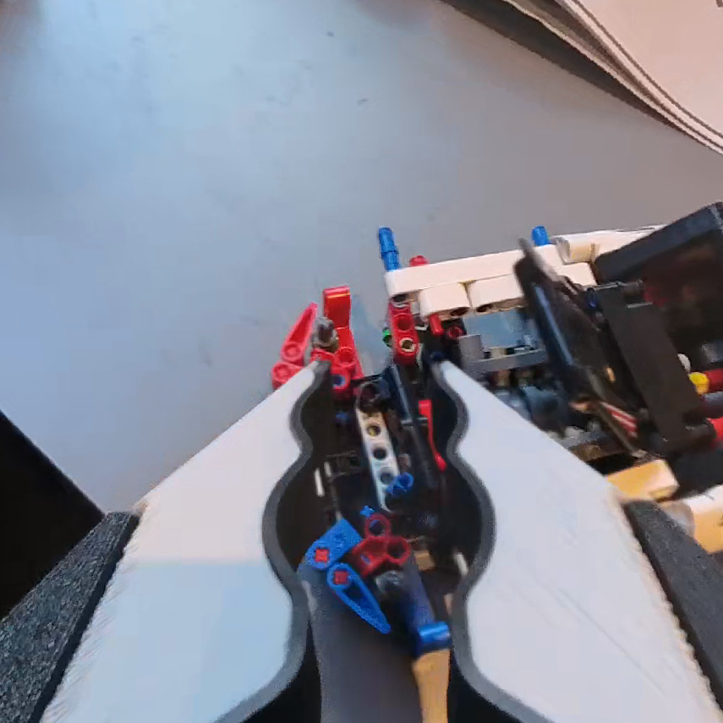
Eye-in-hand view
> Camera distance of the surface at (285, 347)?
22.7 centimetres
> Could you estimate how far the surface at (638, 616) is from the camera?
7.5 centimetres
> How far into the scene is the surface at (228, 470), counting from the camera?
10.3 centimetres
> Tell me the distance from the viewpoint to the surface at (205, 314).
24.7 centimetres
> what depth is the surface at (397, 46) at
32.8 centimetres
